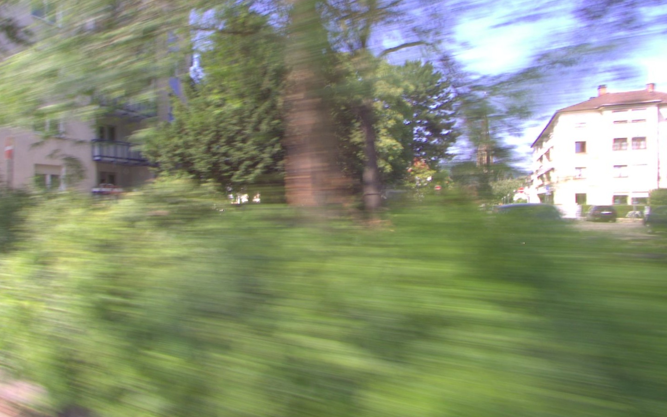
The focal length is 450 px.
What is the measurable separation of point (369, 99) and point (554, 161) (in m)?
0.78

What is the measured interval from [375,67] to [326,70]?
0.31 m

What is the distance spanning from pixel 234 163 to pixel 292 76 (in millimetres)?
20123

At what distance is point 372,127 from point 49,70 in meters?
11.6

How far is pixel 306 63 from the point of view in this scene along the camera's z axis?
214cm

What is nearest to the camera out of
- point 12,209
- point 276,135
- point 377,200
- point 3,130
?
point 3,130

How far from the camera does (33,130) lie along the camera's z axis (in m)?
3.88

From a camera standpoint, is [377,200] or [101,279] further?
[377,200]

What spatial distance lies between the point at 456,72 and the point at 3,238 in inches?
225

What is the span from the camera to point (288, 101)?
469 centimetres

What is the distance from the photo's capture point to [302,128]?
4.46m

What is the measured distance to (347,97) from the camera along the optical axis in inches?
87.6

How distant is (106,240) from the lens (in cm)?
345

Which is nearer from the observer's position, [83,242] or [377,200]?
[83,242]

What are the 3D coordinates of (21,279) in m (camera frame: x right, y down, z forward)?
(-2.72, 0.60, 3.72)

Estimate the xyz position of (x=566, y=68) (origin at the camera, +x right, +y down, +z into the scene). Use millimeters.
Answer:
(887, -517, 1838)

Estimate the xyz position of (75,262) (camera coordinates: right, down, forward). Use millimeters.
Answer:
(-2127, 425, 3560)

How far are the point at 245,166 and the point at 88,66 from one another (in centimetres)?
1915

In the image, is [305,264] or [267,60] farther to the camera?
[305,264]

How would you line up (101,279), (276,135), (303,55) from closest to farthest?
(303,55), (101,279), (276,135)

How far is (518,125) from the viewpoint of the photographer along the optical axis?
2.04 meters

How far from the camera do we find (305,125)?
4.46 meters

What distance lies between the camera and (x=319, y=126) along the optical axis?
14.6 feet
